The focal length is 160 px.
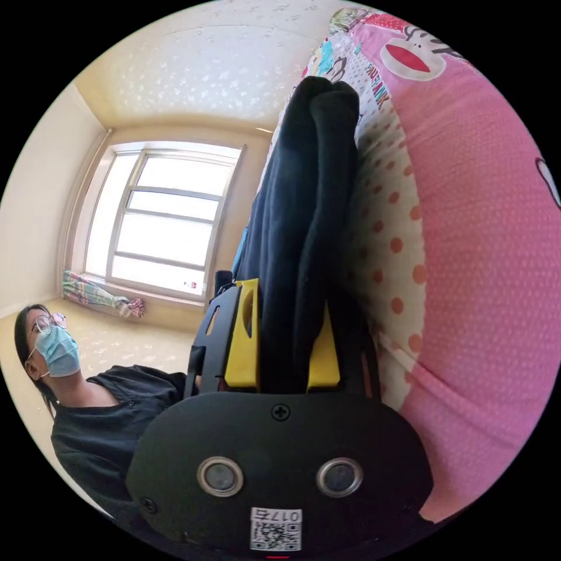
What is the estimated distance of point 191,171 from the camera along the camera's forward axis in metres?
1.462

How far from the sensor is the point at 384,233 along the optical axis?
0.082m

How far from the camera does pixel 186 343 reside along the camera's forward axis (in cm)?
140.0

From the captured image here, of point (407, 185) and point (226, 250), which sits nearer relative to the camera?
point (407, 185)

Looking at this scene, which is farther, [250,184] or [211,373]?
[250,184]

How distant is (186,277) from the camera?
1625 mm

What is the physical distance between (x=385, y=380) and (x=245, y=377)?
71 millimetres

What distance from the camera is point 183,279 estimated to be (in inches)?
63.76

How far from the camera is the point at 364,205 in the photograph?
0.101 meters

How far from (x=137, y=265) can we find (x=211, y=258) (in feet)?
3.198

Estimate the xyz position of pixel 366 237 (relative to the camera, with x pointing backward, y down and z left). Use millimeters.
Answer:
(-97, -32, -57)

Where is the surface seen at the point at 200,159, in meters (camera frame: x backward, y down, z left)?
(-1.425, -1.458, 0.933)

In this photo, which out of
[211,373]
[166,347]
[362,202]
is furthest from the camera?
[166,347]

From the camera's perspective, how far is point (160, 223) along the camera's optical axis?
58.22 inches

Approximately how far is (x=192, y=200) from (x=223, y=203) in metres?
0.433

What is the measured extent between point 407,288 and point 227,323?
9.3 cm

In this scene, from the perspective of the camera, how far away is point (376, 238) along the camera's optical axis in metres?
0.089

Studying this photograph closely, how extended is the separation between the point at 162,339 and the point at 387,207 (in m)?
1.804

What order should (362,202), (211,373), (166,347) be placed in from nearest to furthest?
(211,373) → (362,202) → (166,347)

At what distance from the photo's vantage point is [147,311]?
1.411 m

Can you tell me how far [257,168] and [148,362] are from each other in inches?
80.80

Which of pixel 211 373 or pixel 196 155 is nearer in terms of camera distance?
pixel 211 373

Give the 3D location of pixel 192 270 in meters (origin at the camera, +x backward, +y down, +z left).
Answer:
(-1.633, -0.165, 0.962)
